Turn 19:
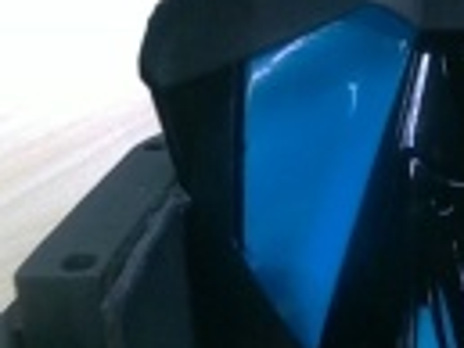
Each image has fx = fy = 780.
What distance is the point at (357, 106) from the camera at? 70mm.
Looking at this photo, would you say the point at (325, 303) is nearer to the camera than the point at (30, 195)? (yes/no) Yes.
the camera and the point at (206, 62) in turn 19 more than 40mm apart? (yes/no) Yes.
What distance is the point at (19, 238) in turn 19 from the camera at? 280mm.
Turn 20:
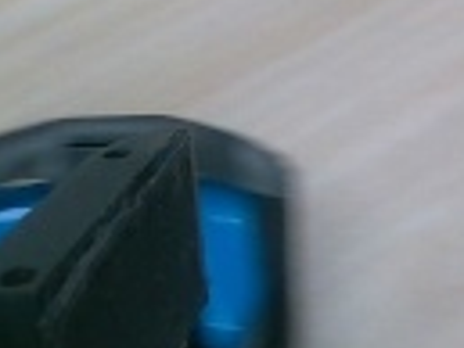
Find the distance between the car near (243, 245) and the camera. 135mm.
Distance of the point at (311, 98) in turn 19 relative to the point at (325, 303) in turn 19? 19mm.
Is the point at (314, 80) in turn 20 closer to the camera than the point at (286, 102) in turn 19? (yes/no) No.
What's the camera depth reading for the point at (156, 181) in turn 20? 88mm.
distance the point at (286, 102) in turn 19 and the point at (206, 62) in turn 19 8mm.
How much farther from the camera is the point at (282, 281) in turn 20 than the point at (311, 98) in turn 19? 71mm.
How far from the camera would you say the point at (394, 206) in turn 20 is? 178mm.
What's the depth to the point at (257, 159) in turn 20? 153mm.
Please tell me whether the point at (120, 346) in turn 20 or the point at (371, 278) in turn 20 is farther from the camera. The point at (371, 278) in turn 20.
